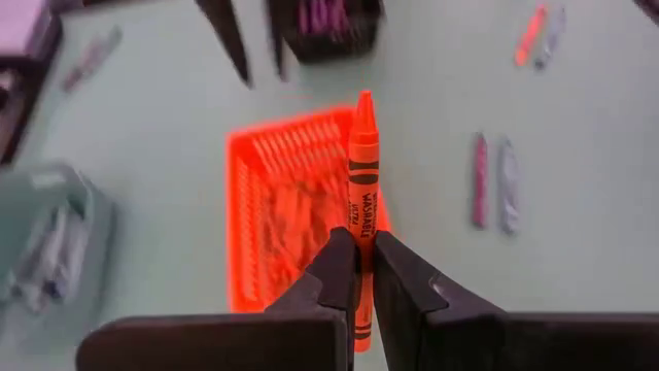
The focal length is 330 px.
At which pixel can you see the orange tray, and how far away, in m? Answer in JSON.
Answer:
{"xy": [247, 237], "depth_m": 0.253}

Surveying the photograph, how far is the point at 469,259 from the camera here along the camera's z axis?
27.6 cm

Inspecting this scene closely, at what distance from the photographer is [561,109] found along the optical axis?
329mm

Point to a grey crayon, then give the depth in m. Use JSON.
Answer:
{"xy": [510, 188], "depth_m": 0.299}

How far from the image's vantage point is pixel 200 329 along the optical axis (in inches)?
1.40

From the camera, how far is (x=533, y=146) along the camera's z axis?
31.4cm

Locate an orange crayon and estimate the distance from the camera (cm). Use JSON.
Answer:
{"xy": [361, 169], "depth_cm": 9.4}

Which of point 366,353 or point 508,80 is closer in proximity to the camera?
point 366,353

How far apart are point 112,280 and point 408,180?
28.8 cm

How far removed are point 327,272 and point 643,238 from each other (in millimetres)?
319

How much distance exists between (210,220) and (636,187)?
38.3 centimetres

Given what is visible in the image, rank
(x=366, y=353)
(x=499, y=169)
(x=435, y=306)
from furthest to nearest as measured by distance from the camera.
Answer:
(x=499, y=169) → (x=366, y=353) → (x=435, y=306)

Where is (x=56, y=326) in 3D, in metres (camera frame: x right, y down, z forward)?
(-0.210, 0.105, 0.251)

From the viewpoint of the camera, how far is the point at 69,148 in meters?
0.382

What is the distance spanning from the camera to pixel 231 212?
0.793ft

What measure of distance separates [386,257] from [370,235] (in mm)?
15

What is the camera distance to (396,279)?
0.236 feet

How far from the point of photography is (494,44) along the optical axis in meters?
0.380

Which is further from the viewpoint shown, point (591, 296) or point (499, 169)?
point (499, 169)

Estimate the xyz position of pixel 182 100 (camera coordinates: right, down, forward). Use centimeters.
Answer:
(-17.9, -10.5, 39.7)
